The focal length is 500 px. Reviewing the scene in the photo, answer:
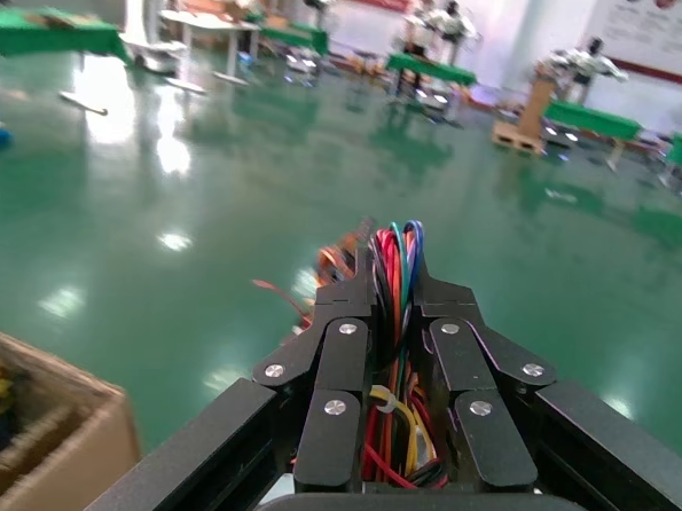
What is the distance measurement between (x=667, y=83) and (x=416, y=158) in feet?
13.240

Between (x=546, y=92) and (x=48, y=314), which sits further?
(x=546, y=92)

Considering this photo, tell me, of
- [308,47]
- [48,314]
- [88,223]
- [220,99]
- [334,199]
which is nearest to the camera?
[48,314]

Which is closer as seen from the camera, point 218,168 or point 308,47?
point 218,168

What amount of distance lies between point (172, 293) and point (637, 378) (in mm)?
2097

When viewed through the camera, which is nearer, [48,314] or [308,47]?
[48,314]

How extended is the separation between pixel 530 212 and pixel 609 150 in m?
2.958

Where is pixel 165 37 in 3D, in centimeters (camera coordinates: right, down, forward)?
(-176.7, -220.7, 509.3)

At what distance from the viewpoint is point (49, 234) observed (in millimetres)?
2238

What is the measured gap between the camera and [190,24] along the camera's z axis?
4648mm

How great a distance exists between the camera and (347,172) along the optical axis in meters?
3.643

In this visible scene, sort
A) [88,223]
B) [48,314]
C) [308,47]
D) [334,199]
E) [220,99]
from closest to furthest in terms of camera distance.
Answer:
1. [48,314]
2. [88,223]
3. [334,199]
4. [220,99]
5. [308,47]

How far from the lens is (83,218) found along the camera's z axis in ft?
7.882

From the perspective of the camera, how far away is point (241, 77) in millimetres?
5448

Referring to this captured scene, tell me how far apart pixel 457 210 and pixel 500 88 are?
12.228ft

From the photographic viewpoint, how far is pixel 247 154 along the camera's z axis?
3527mm

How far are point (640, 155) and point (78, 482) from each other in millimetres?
6943

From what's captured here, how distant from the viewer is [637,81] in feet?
20.031

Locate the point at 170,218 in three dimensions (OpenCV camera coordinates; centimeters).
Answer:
(-85.9, -18.8, 255.0)

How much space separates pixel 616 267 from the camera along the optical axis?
321.3cm

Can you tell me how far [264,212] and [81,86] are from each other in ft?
7.952

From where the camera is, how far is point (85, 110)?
12.122 ft

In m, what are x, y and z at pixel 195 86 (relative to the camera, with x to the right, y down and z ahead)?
(-1.377, -1.606, 4.786)
